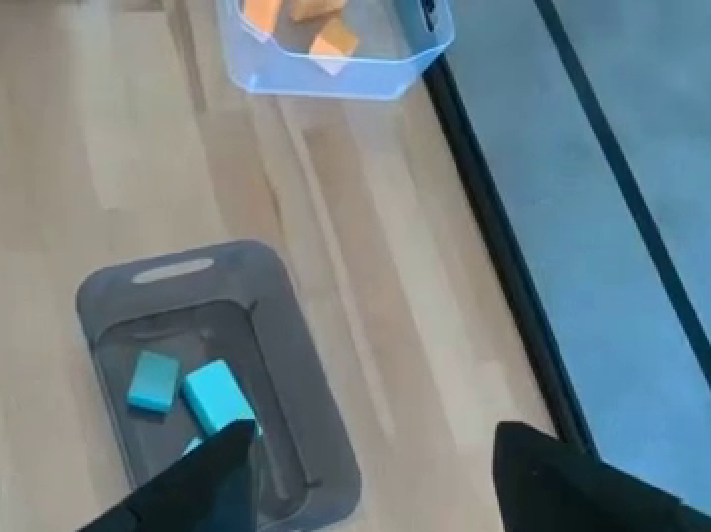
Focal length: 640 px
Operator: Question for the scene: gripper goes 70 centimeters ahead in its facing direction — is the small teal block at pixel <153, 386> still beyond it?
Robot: no
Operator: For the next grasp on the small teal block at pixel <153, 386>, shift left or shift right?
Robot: left
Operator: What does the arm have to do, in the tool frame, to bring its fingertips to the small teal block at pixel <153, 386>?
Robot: 12.0 centimeters left, 12.4 centimeters down, 31.4 centimeters forward
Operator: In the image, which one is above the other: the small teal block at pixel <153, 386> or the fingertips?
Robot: the small teal block at pixel <153, 386>
